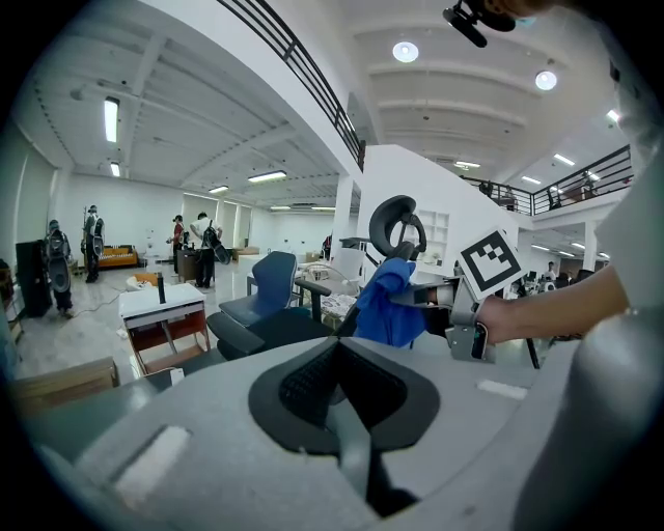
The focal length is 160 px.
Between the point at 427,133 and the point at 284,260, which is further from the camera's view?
the point at 427,133

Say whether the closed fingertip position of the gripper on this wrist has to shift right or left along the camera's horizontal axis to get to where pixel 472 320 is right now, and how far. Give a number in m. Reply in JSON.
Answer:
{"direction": "right", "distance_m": 0.154}

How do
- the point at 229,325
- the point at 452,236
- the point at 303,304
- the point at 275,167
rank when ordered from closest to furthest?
the point at 229,325
the point at 303,304
the point at 452,236
the point at 275,167

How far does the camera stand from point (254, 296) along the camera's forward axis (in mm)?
1236

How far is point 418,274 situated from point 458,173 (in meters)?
4.558

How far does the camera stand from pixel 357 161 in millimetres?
3595

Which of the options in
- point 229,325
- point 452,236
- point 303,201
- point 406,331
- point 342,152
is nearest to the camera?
point 406,331

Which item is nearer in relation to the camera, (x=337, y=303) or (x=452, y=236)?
(x=337, y=303)

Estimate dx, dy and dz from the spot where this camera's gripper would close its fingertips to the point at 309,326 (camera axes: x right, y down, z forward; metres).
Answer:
(-0.150, 0.331, 0.785)

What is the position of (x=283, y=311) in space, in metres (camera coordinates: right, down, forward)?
(-0.347, 0.346, 1.041)

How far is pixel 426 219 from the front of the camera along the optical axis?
9.951 ft

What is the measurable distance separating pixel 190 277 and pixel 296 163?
11.502 ft

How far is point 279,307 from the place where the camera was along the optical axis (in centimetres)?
109.8

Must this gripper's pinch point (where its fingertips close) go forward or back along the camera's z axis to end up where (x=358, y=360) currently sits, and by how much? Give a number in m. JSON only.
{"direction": "back", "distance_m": 0.026}

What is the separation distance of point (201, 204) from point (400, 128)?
7.409 metres

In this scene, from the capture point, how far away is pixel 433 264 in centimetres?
292.5

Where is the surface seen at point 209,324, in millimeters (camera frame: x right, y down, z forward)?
(-418, 209, 426)

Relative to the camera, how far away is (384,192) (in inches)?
134.26

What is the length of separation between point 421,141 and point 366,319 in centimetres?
652.1

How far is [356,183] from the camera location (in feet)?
10.978

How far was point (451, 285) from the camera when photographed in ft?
0.577

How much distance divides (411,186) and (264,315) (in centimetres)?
373.9

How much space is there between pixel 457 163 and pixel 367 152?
11.360 feet

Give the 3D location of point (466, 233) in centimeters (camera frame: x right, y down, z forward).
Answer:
(288.4, -61.7, 277.9)

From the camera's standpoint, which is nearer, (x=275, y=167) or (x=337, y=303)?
(x=337, y=303)

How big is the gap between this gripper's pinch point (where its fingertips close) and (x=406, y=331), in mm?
191

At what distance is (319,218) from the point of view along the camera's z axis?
5.198 metres
